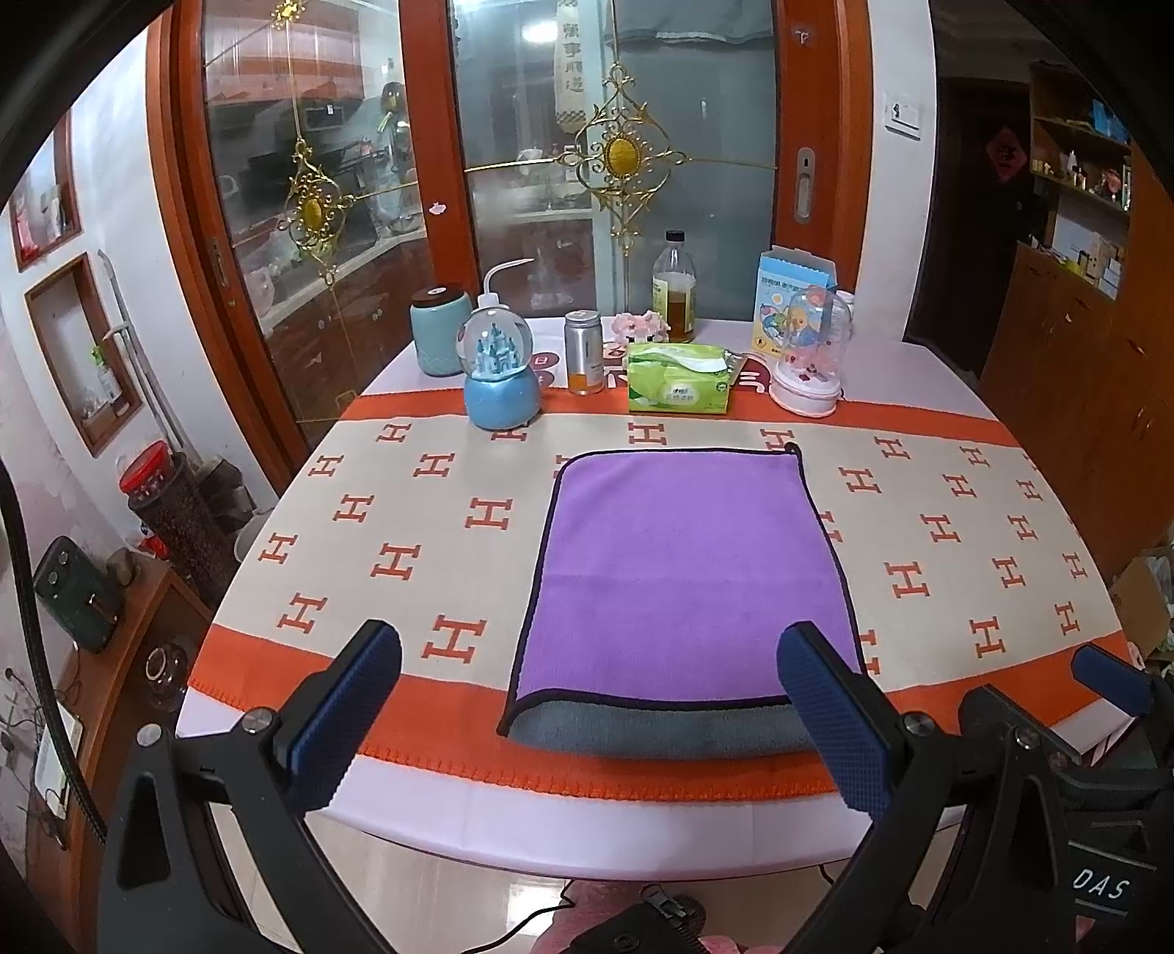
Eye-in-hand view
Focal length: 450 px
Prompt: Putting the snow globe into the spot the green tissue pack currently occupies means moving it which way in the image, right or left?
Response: Right.

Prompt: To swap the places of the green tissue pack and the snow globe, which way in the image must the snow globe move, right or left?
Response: Right.

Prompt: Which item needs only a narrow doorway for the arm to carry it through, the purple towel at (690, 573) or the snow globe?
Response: The snow globe.

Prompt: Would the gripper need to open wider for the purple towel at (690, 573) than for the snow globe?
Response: Yes.

